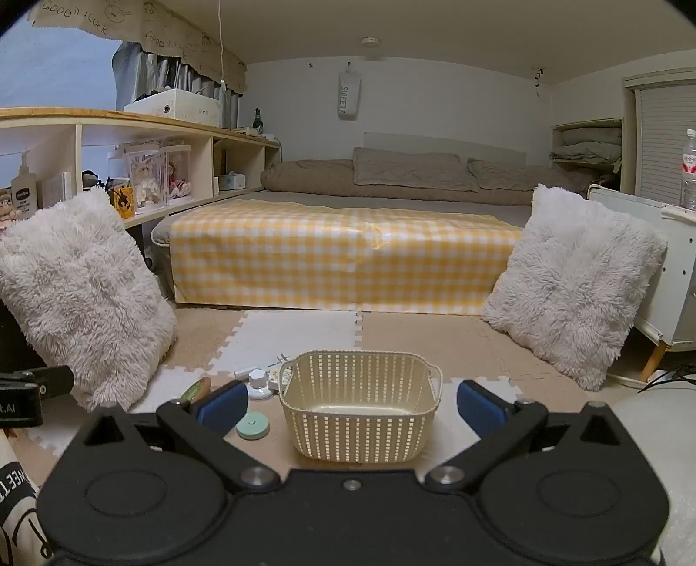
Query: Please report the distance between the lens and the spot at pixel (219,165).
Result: 160.6 cm.
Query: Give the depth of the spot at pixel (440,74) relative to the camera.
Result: 172.9 cm.
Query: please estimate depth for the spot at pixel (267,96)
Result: 181.5 cm.
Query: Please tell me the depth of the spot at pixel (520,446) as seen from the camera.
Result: 6.8 cm.
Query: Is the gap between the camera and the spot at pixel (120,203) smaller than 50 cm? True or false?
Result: False.
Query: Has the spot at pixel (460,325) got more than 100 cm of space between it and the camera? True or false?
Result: False.
